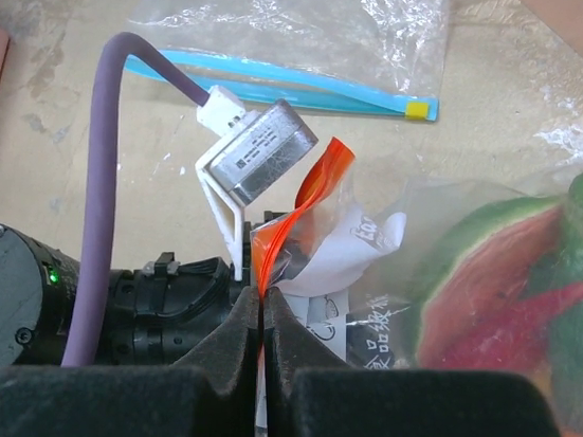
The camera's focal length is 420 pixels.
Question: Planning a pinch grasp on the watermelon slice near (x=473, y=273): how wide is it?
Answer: 0.057 m

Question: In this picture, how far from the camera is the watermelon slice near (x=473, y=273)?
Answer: 0.251 m

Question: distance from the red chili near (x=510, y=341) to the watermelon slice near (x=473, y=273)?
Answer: 0.044 m

